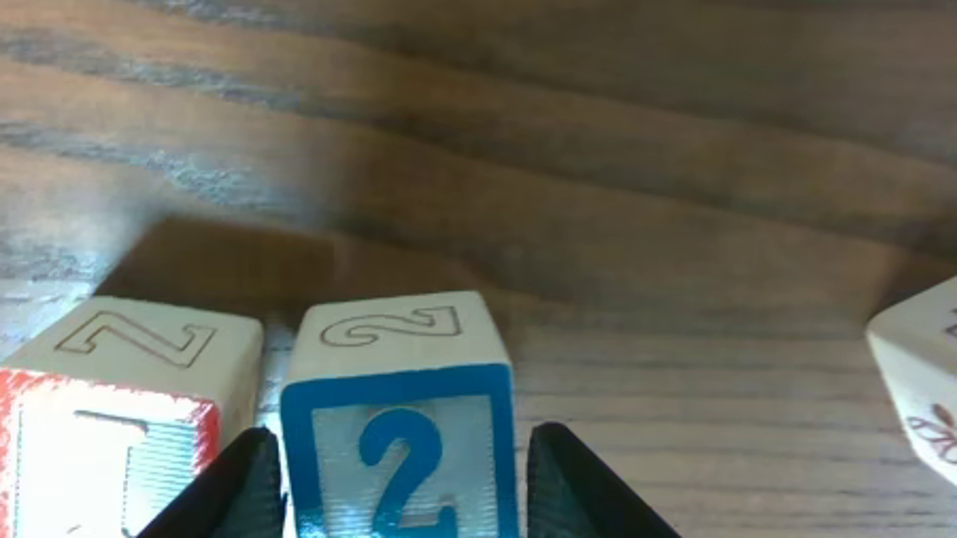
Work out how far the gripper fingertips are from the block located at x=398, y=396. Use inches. Approximately 0.6 in
